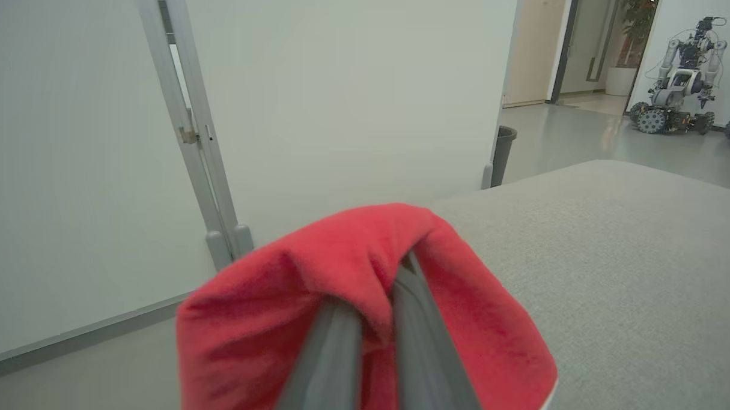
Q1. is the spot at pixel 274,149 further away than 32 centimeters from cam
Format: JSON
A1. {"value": true}

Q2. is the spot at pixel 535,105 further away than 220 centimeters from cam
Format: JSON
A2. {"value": true}

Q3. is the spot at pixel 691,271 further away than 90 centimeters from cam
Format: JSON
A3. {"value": false}

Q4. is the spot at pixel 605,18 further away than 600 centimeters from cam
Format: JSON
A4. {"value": false}

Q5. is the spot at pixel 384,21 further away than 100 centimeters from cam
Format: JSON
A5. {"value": false}

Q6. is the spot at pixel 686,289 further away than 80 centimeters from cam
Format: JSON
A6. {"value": false}

